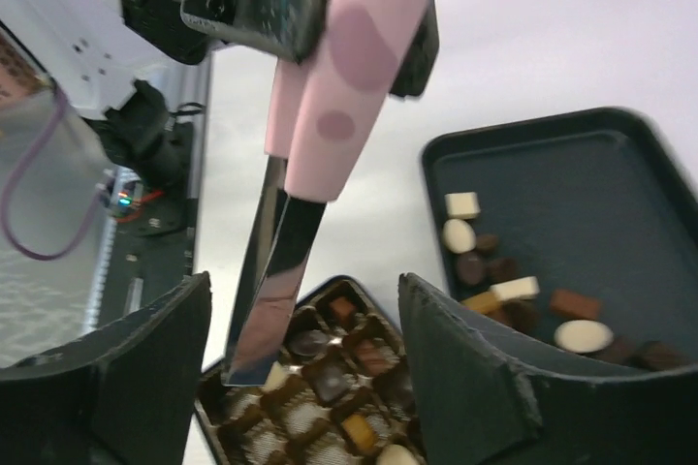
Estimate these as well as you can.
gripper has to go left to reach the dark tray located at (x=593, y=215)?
nope

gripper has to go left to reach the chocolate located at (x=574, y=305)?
nope

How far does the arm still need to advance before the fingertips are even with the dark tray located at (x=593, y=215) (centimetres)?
Roughly 20.1 centimetres.

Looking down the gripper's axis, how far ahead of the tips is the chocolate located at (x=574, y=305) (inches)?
4.0 inches.

